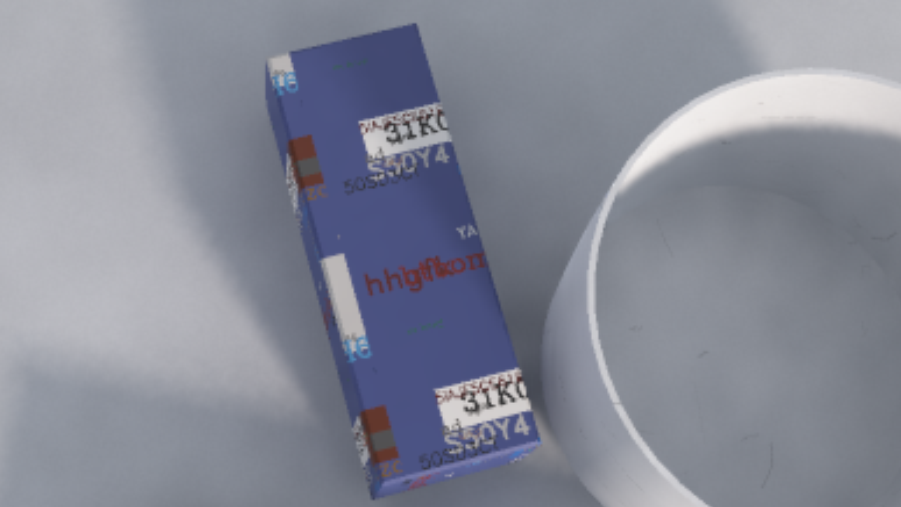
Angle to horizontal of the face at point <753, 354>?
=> approximately 0 deg
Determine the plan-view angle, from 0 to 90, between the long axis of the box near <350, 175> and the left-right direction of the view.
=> approximately 74 deg
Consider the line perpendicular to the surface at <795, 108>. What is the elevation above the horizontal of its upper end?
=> approximately 2 deg
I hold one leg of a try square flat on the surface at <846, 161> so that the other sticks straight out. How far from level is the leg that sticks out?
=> approximately 3 deg
